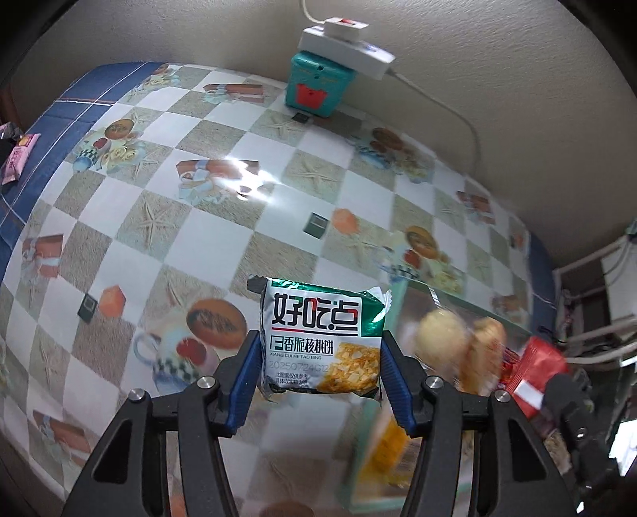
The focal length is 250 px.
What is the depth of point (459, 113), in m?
0.27
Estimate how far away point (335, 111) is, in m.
0.31
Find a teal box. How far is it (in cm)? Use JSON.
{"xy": [318, 85], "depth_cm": 24.2}
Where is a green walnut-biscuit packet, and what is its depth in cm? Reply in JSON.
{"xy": [321, 341], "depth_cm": 10.2}
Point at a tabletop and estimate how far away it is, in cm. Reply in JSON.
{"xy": [223, 254], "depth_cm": 20.5}
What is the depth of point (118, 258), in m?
0.17
